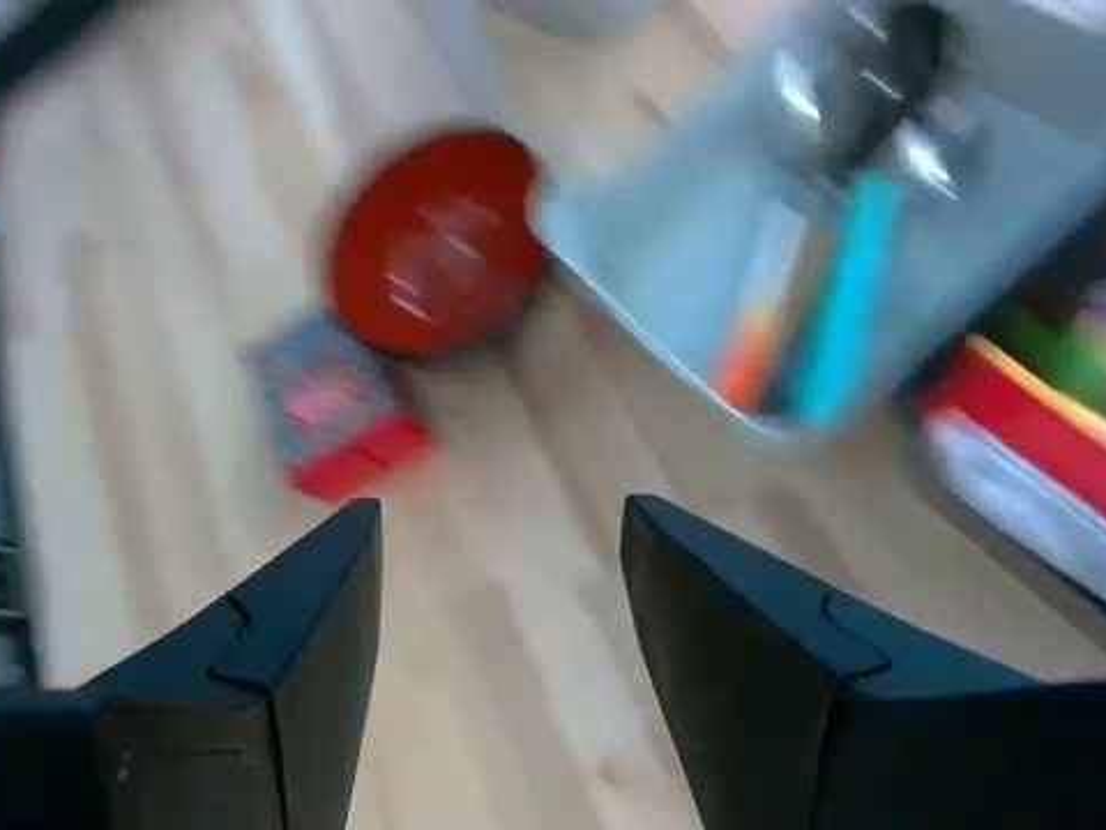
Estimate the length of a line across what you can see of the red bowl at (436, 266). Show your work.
Real span ≈ 9.8 cm
Edge pixels: (420, 142), (447, 350)
Apparent span = √((447 − 420)² + (350 − 142)²) = 210 px
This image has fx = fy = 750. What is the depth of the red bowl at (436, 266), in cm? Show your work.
Distance from the camera = focal length × real span / apparent span = 750 × 9.8 / 210 = 35.0 cm
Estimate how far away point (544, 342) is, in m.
0.37
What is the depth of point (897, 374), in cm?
29.8
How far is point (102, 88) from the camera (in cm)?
58.9
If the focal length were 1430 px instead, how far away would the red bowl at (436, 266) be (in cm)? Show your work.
Distance from the camera = focal length × real span / apparent span = 1430 × 9.8 / 210 = 66.7 cm
